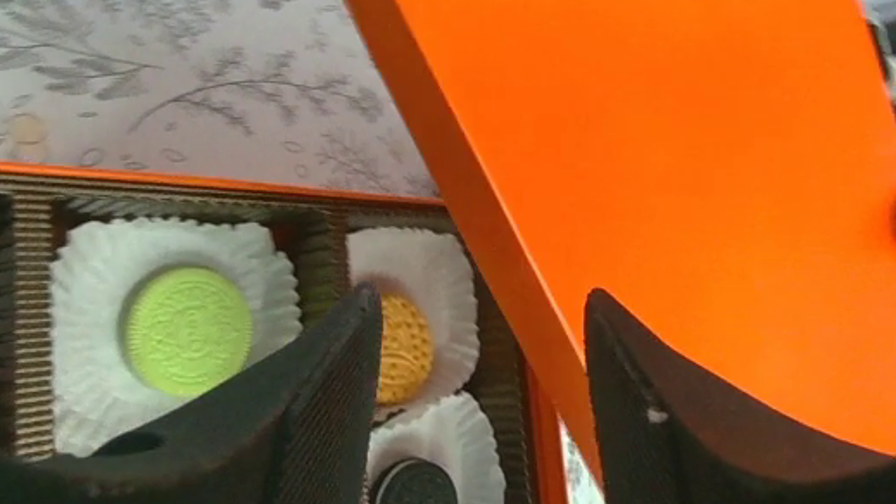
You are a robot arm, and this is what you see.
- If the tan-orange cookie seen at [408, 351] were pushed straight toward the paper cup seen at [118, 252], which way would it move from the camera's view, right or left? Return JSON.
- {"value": "left"}
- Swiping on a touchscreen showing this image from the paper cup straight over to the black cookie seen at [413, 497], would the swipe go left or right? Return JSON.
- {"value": "right"}
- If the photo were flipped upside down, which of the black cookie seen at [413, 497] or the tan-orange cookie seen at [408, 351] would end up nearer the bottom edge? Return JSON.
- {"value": "the tan-orange cookie"}
